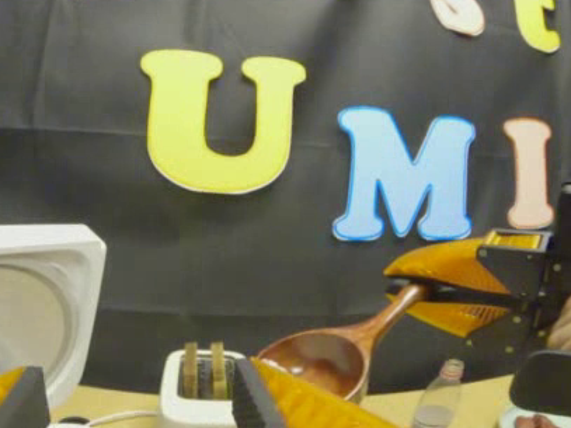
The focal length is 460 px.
From the look of it, point 107,289 is 927 millimeters from the camera.
The camera sees point 321,98 at a depth of 1020 millimeters.
distance from point 83,205 to point 126,87 is roughly 319 millimeters
